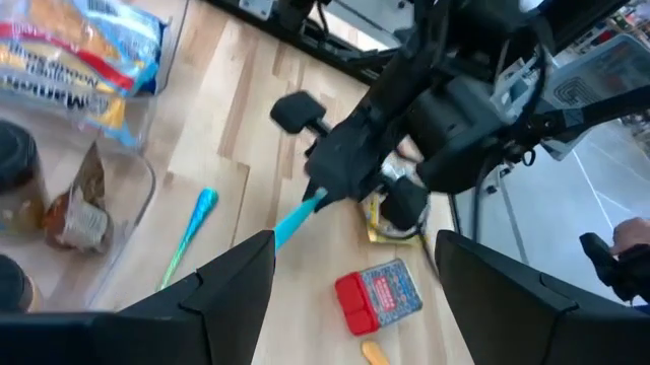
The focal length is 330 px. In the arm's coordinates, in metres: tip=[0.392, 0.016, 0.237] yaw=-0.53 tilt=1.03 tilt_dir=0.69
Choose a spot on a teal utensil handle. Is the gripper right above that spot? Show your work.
Teal utensil handle: at (208, 197)
Where the gripper would land: (201, 343)
Offset right in the picture ≈ -0.023 m, ignoring height (the point only appears right of the landing spot because of the viewpoint)
Offset up in the picture ≈ 0.144 m
Picture right, in the arm's axes = (cos(yaw), sin(yaw)) = (cos(-0.53), sin(-0.53)) = (0.863, -0.506)
Picture up, in the arm's axes = (-sin(yaw), cos(yaw)) = (0.506, 0.863)
Move = offset right × picture right + offset up × picture up = -0.023 × (0.863, -0.506) + 0.144 × (0.506, 0.863) = (0.053, 0.136) m
New position = tip + move = (0.392, 0.016) + (0.053, 0.136) = (0.445, 0.152) m
Length of the move = √(0.053² + 0.136²) = 0.146 m
Lined up (within 0.02 m)? 0.146 ≥ 0.02, so no
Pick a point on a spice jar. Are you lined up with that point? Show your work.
Spice jar: at (23, 194)
Where the gripper would land: (201, 343)
Offset right in the picture ≈ -0.145 m
Offset up in the picture ≈ 0.070 m
Picture right, in the arm's axes = (cos(yaw), sin(yaw)) = (cos(-0.53), sin(-0.53)) = (0.863, -0.506)
Picture up, in the arm's axes = (-sin(yaw), cos(yaw)) = (0.506, 0.863)
Move = offset right × picture right + offset up × picture up = -0.145 × (0.863, -0.506) + 0.070 × (0.506, 0.863) = (-0.090, 0.134) m
New position = tip + move = (0.392, 0.016) + (-0.090, 0.134) = (0.302, 0.150) m
Length of the move = √((-0.090)² + 0.134²) = 0.161 m
Lined up (within 0.02 m)? 0.161 ≥ 0.02, so no
